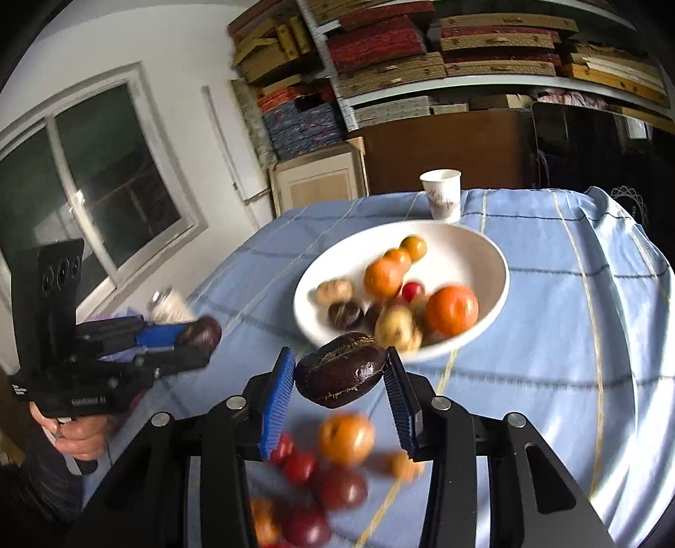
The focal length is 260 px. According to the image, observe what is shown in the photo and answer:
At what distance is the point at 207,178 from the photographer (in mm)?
1306

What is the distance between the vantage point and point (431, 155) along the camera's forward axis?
111.6 centimetres

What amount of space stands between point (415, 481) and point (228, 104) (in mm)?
1813

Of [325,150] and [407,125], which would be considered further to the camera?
[325,150]

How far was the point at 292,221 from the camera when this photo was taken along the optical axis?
67.7cm

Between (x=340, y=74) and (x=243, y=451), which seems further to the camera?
(x=340, y=74)

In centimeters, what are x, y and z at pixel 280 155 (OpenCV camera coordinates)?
(-39.0, -81.2, 162.8)

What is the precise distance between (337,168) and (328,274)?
1.118 metres

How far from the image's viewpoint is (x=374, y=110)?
116.3 cm

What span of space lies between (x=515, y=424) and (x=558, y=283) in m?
0.279

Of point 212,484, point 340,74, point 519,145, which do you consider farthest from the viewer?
point 340,74

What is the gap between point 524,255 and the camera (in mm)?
298

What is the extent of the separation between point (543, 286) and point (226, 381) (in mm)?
406

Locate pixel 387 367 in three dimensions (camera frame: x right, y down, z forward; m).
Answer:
(0.022, 0.041, 0.110)

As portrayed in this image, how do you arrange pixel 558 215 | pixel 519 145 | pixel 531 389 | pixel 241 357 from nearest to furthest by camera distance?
pixel 531 389
pixel 241 357
pixel 558 215
pixel 519 145

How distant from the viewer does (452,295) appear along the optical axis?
199 mm

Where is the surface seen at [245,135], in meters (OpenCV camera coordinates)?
(-0.584, -0.890, 1.435)

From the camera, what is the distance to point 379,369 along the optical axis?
0.359 feet

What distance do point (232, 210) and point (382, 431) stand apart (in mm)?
1538

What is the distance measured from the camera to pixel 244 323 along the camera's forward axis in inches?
14.73

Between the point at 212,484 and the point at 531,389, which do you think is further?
the point at 531,389

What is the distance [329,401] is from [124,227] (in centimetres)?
147.3

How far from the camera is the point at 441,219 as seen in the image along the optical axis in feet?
1.439
